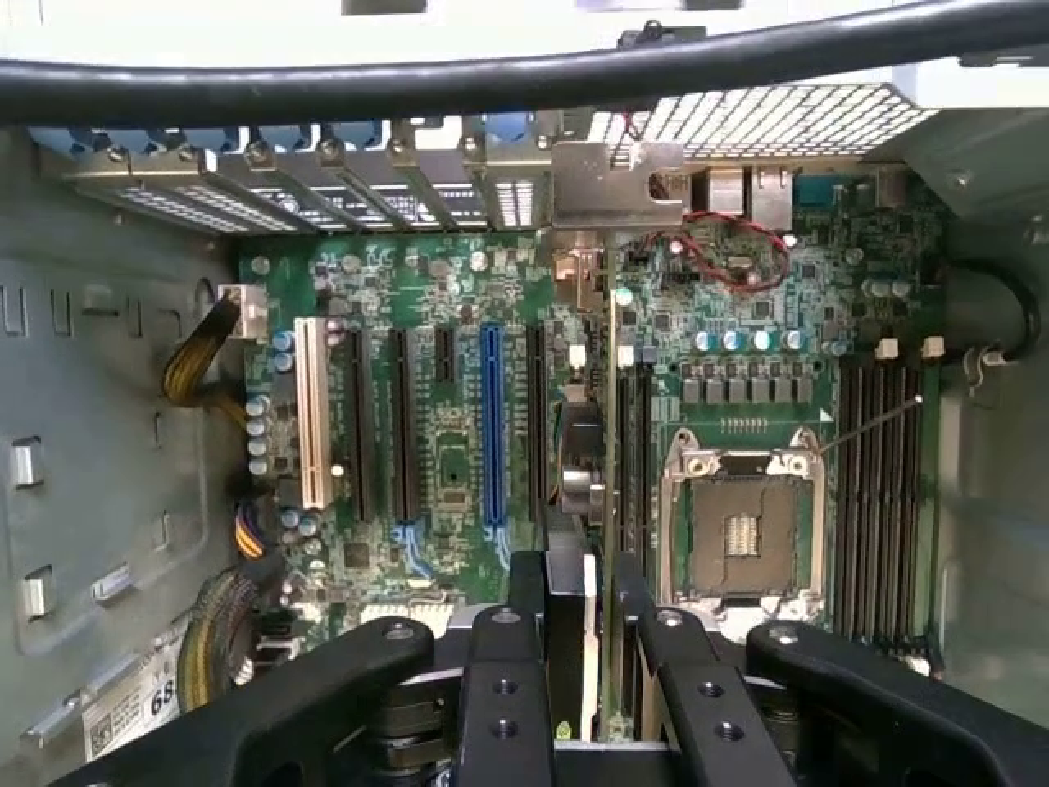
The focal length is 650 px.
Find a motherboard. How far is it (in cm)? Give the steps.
Location: (428, 373)
Endpoints: (249, 414), (934, 409)
Span in pixels = sqrt((934 - 249)**2 + (414 - 409)**2) = 685 px
Actual span ~ 31.5 cm
Distance = focal length * actual span / span in pixels = 650 * 31.5 / 685 = 29.9 cm
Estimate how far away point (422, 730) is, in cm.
9.8
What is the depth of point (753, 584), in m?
0.302
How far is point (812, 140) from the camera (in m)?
0.226
